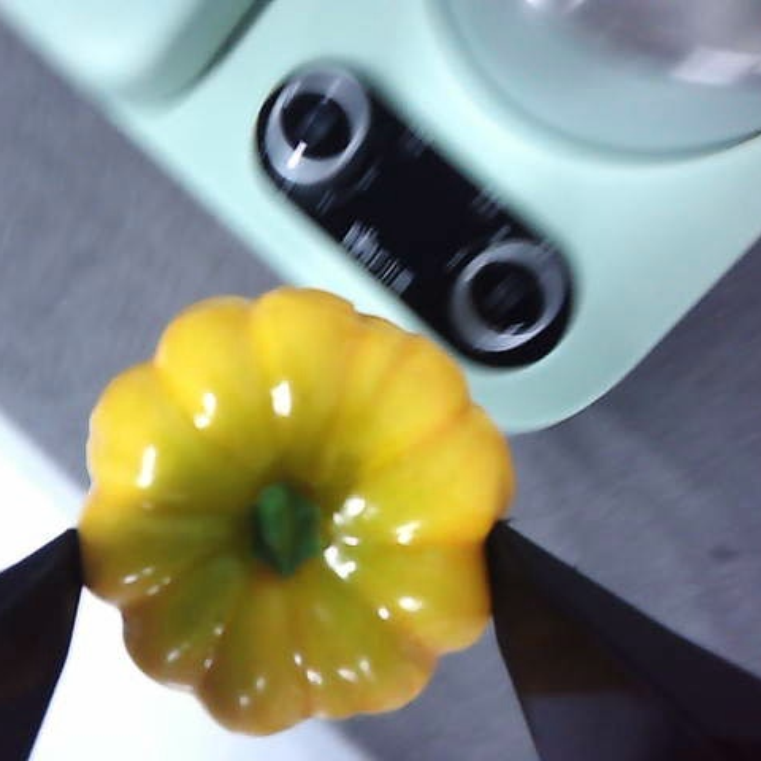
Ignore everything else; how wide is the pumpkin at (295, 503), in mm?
Around 63 mm across.
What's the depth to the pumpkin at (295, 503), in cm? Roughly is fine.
I'd say 11 cm.
